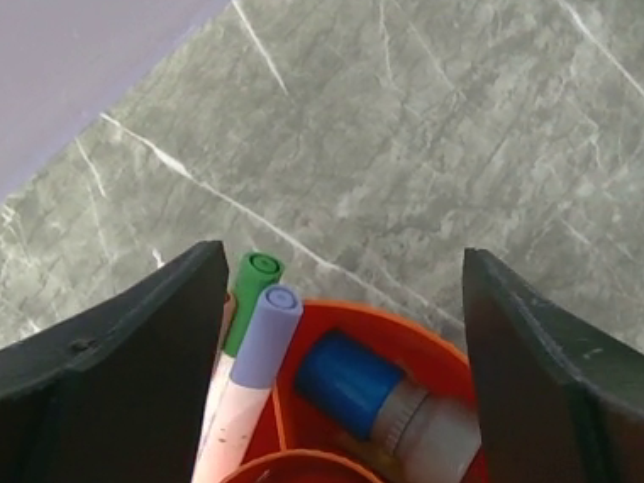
Check the distance from my fingertips to the blue cap at [344, 377]. Answer in cm. A rough figure will do. Tell me briefly. 8 centimetres away.
